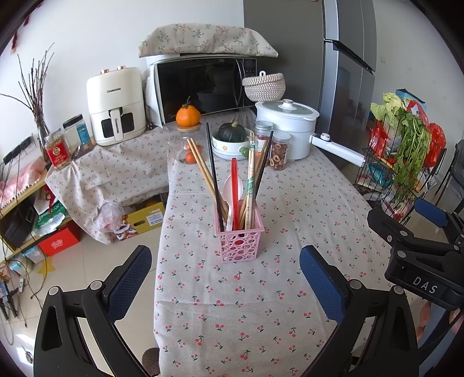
**Question:** Would a 4 centimetres gap between the fingers be wide enough for the dark squash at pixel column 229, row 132? (yes/no)
**Answer:** No.

**Question:** Picture-wise, does getting the dark squash to the pink perforated basket at pixel column 237, row 245 require moving it down or up?
**Answer:** Down.

**Question:** What 3D move in camera directions (left/right, up/down, forward/back) takes the dark squash at pixel column 229, row 132 to the position of the microwave at pixel column 206, row 80? Give it in cm.
**Answer:** 8.8 centimetres to the left, then 24.0 centimetres up, then 1.0 centimetres forward.

**Question:** Would a robot that picked up the pink perforated basket at pixel column 237, row 245 and carried it to the microwave at pixel column 206, row 80 need to move it farther from the camera or closer to the camera?
**Answer:** Farther.

